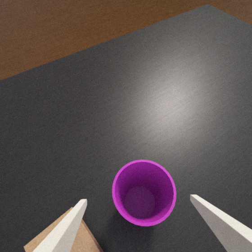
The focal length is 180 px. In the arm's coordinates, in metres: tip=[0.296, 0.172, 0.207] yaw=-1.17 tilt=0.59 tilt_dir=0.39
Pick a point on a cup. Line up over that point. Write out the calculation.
Cup: at (144, 192)
Spot straight below the gripper: (133, 217)
Gap right in the image ≈ 0.019 m
Gap up in the image ≈ 0.033 m
Image right, in the arm's axes = (cos(yaw), sin(yaw)) = (cos(-1.17), sin(-1.17)) = (0.390, -0.921)
Image up, in the arm's axes = (-sin(yaw), cos(yaw)) = (0.921, 0.390)
Move = gap right · image right + gap up · image up = 0.019 · (0.390, -0.921) + 0.033 · (0.921, 0.390) = (0.038, -0.005) m
New position = tip + move = (0.296, 0.172) + (0.038, -0.005) = (0.334, 0.167) m
Distance to move = √(0.038² + (-0.005)²) = 0.038 m
Lined up to begin with (within 0.02 m)? 0.038 ≥ 0.02, so no
